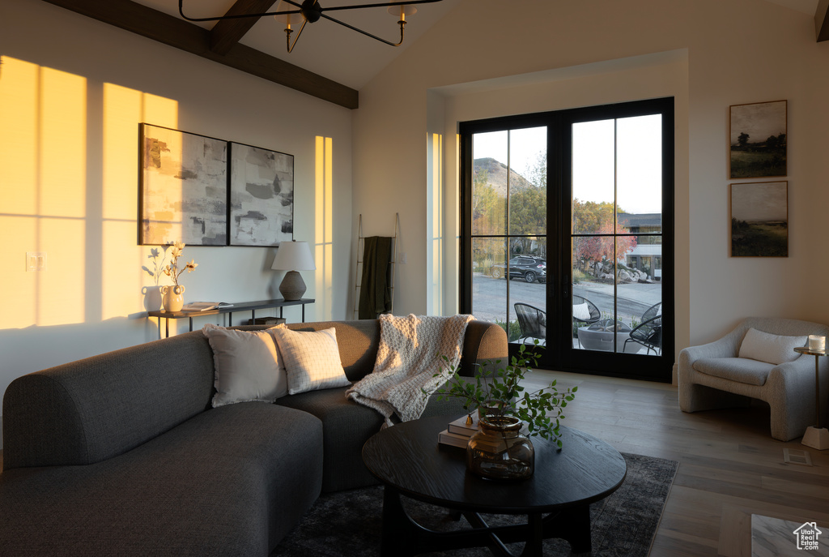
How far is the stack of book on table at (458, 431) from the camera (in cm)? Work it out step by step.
Edge pixels: (443, 444), (477, 410)
True size ≈ 18.3 cm
Apparent size = √((477 − 443)² + (444 − 410)²) = 48 px
Focal length ≈ 550 px
Depth = focal length × true size ÷ apparent size = 550 × 18.3 ÷ 48 = 209.7 cm
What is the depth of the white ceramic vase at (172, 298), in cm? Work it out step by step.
Edge pixels: (173, 285), (173, 312)
True size ≈ 20.0 cm
Apparent size = 312 − 285 = 27 px
Depth = focal length × true size ÷ apparent size = 550 × 20.0 ÷ 27 = 407.4 cm
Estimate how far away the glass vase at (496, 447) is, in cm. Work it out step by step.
Edge pixels: (466, 448), (534, 448)
True size ≈ 22.5 cm
Apparent size = 534 − 466 = 68 px
Depth = focal length × true size ÷ apparent size = 550 × 22.5 ÷ 68 = 182.0 cm
